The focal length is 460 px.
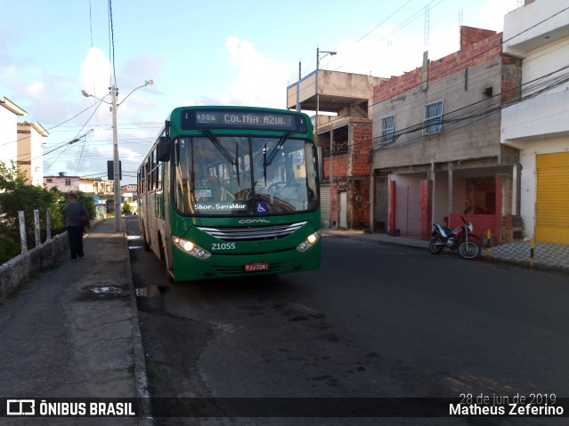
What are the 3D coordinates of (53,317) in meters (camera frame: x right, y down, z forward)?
(-3.24, 1.47, 6.41)

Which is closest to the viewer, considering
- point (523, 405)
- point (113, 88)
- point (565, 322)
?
point (523, 405)

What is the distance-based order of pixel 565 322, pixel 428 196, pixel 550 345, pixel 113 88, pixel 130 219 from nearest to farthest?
1. pixel 550 345
2. pixel 565 322
3. pixel 428 196
4. pixel 113 88
5. pixel 130 219

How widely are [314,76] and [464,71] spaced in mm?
15470

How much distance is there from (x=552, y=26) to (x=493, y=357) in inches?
503

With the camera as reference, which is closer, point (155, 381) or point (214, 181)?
point (155, 381)

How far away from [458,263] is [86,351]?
10628 millimetres

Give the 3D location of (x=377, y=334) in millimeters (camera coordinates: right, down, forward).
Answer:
(1183, 1544, 5780)

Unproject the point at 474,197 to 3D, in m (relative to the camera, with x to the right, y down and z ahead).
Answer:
(9.43, -0.75, 22.69)

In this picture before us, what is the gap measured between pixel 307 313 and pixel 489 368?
2843 millimetres

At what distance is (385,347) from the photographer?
5296mm

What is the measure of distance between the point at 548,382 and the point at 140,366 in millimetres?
3873

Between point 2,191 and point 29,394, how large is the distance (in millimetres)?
11763

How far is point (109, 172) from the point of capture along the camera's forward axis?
24.6m

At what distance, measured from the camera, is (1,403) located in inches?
146

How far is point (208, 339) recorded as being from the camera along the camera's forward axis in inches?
225

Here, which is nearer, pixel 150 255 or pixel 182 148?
pixel 182 148

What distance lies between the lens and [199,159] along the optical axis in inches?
287

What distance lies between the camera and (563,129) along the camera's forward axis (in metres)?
13.5

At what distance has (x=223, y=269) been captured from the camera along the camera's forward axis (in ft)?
23.9

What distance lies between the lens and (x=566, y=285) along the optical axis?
9.42m

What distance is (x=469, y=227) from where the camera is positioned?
47.2ft

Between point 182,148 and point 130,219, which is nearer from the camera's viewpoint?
point 182,148
